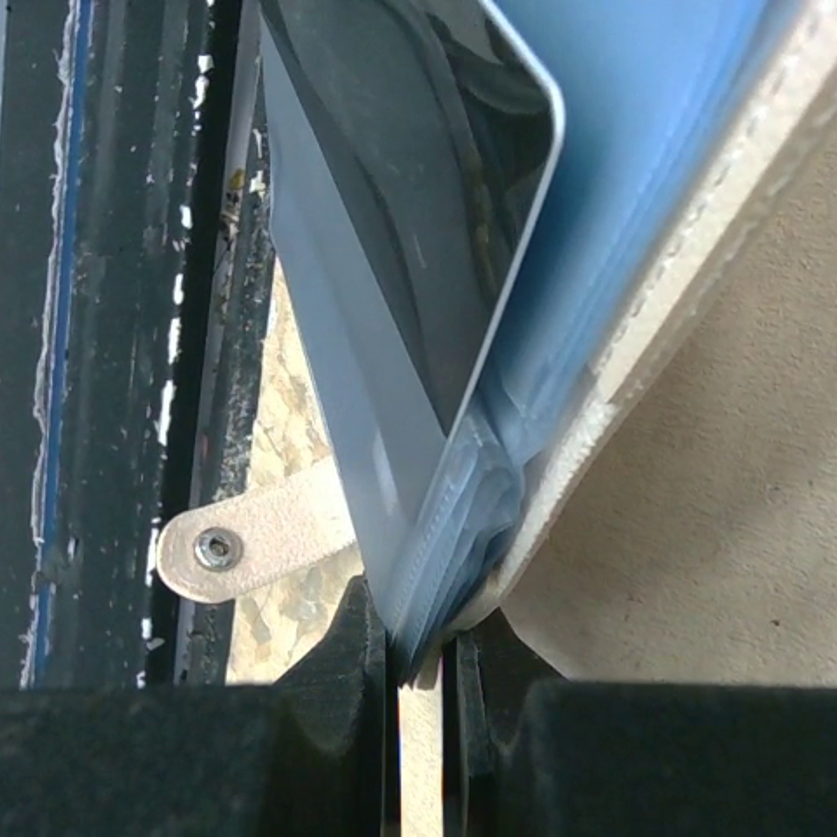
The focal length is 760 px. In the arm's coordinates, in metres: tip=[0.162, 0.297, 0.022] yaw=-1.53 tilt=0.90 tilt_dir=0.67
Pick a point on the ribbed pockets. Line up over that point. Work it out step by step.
Ribbed pockets: pixel (476, 506)
Going straight down, the gripper lands at: (466, 546)
Error right in the picture ≈ 0.041 m
Error up in the picture ≈ 0.025 m
Picture right, in the arm's axes = (cos(yaw), sin(yaw)) = (cos(-1.53), sin(-1.53)) = (0.041, -0.999)
Picture up, in the arm's axes = (-sin(yaw), cos(yaw)) = (0.999, 0.041)
Move = error right × picture right + error up × picture up = 0.041 × (0.041, -0.999) + 0.025 × (0.999, 0.041) = (0.027, -0.040) m
New position = tip + move = (0.162, 0.297) + (0.027, -0.040) = (0.189, 0.257) m
Distance to move = √(0.027² + (-0.040)²) = 0.048 m
Lined up to begin with (within 0.02 m)? 0.048 ≥ 0.02, so no
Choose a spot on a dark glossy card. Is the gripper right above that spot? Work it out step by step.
Dark glossy card: pixel (417, 192)
Going straight down, the gripper lands at: (466, 546)
Error right in the picture ≈ 0.034 m (as if seen from straight overhead; perspective puts the point's pixel left of the landing spot)
Error up in the picture ≈ 0.061 m
Picture right, in the arm's axes = (cos(yaw), sin(yaw)) = (cos(-1.53), sin(-1.53)) = (0.041, -0.999)
Picture up, in the arm's axes = (-sin(yaw), cos(yaw)) = (0.999, 0.041)
Move = error right × picture right + error up × picture up = 0.034 × (0.041, -0.999) + 0.061 × (0.999, 0.041) = (0.062, -0.031) m
New position = tip + move = (0.162, 0.297) + (0.062, -0.031) = (0.224, 0.266) m
Distance to move = √(0.062² + (-0.031)²) = 0.069 m
Lined up (within 0.02 m)? 0.069 ≥ 0.02, so no
